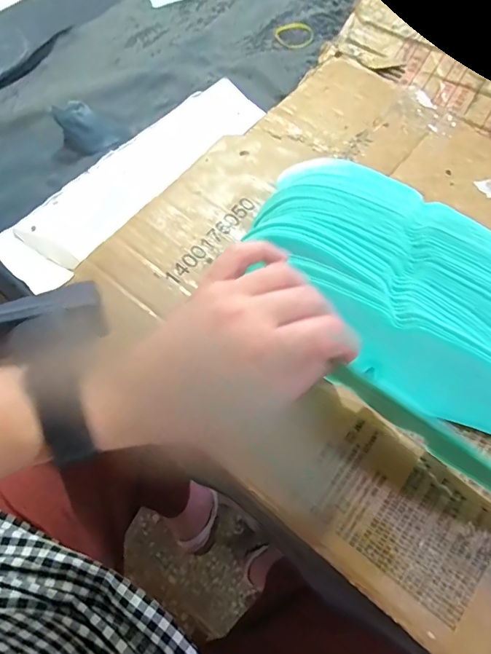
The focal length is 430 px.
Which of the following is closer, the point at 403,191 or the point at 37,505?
the point at 403,191

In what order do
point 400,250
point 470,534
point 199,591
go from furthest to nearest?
1. point 199,591
2. point 400,250
3. point 470,534

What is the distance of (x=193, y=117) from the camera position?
442 millimetres

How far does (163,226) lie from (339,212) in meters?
0.153

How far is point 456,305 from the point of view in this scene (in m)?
0.311

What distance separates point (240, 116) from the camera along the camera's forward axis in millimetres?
454

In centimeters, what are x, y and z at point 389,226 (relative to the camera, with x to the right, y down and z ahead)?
(11.4, -7.9, 34.0)

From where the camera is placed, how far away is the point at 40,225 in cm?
38.4

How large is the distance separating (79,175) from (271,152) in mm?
184

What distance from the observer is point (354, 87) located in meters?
0.462

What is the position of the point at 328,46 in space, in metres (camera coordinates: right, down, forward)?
(0.094, -0.321, 0.489)

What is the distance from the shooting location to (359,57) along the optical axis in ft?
1.588

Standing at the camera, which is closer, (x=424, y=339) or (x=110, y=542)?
(x=424, y=339)

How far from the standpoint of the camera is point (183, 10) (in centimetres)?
51.2

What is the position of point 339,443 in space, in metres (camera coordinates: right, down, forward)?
(0.068, 0.084, 0.311)

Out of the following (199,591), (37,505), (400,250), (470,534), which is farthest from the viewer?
(199,591)

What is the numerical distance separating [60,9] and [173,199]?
30.7 centimetres

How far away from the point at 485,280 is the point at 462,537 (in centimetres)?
18.2

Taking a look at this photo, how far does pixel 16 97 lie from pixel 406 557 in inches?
21.02

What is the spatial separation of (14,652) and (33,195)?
36.5 cm

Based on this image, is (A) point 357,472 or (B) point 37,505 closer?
(A) point 357,472

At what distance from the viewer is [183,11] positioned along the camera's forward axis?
51.3 centimetres

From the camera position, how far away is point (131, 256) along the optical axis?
37.0 cm
